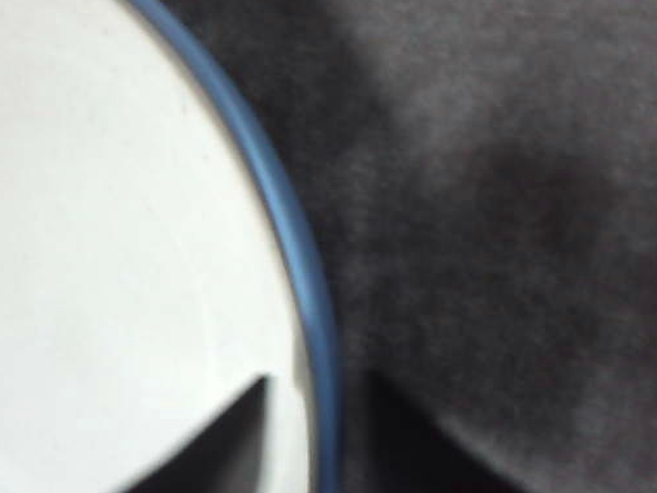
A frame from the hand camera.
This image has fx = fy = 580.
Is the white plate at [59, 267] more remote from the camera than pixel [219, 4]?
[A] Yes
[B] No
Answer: [A] Yes
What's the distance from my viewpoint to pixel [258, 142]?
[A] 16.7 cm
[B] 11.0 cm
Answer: [B] 11.0 cm
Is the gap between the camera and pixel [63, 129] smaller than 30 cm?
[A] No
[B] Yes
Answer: [B] Yes
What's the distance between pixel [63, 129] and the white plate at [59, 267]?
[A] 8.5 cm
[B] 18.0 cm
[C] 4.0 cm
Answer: [C] 4.0 cm
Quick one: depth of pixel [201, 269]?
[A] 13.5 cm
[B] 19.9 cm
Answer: [A] 13.5 cm
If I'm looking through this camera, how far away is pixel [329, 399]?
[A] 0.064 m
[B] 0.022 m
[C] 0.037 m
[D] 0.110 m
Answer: [D] 0.110 m
